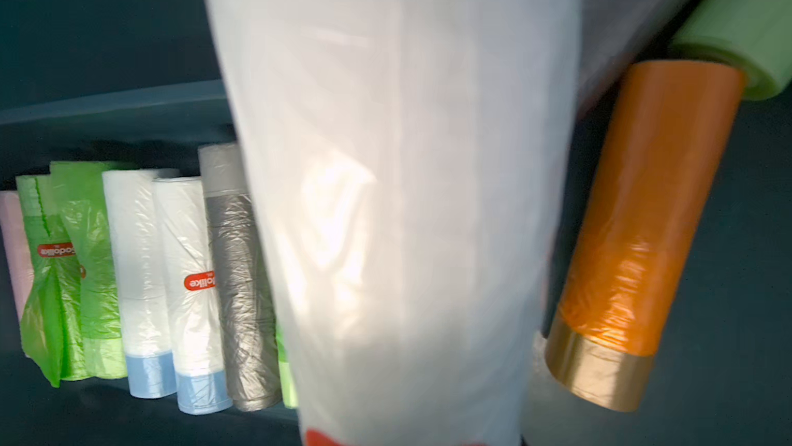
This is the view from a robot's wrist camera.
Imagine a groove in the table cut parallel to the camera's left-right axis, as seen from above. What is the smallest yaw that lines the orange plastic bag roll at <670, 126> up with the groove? 79 degrees
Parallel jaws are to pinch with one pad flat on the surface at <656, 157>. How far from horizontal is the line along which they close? 79 degrees
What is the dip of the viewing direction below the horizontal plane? 72 degrees
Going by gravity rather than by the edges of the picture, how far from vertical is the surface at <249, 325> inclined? 69 degrees
